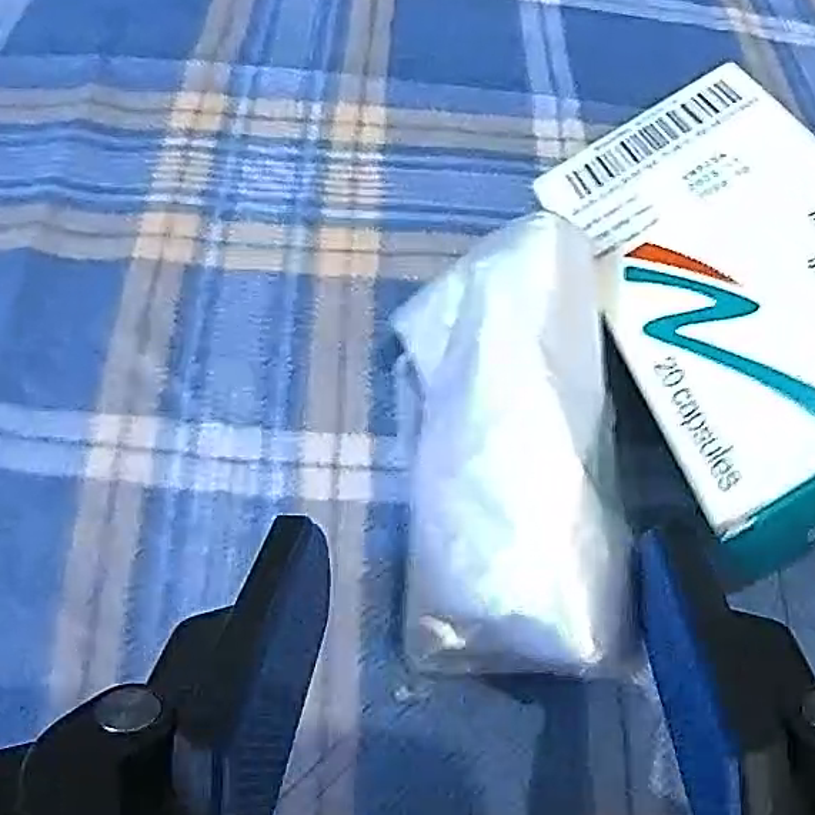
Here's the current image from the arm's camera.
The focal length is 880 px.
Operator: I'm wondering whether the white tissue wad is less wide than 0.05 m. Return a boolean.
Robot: true
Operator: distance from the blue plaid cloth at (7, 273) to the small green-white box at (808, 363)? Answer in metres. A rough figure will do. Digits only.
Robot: 0.15
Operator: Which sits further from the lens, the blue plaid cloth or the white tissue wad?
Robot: blue plaid cloth
